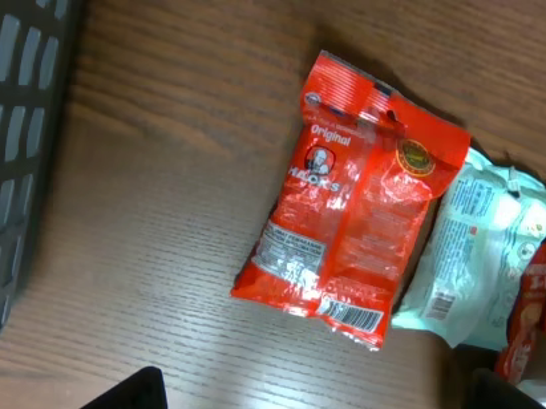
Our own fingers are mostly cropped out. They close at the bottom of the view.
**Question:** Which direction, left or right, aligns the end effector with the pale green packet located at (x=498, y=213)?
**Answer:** right

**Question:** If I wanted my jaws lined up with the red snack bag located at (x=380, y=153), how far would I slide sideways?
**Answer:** 0.042m to the right

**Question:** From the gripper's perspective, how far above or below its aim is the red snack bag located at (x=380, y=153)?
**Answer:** 0.004m up

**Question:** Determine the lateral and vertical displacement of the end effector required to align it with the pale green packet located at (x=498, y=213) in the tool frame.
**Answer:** 0.123m to the right / 0.036m down

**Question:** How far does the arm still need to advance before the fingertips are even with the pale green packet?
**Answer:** 0.190m

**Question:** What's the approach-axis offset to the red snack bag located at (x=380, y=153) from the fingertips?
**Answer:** 0.185m

